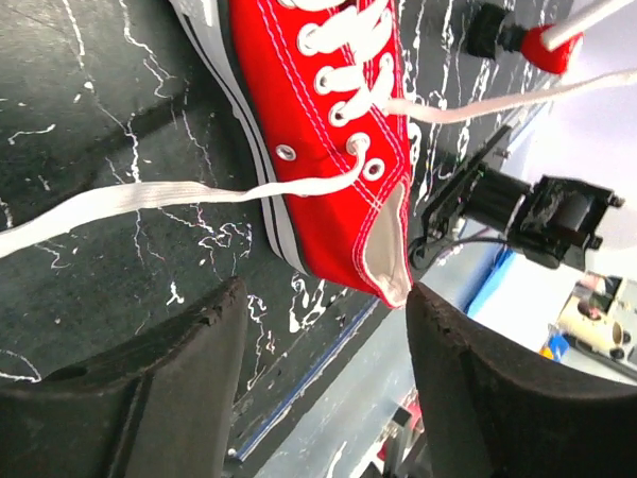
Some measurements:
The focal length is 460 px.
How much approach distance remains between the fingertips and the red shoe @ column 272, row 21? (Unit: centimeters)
5.3 cm along the approach axis.

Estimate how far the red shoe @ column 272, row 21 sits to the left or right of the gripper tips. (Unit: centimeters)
About 1.5 cm to the left.

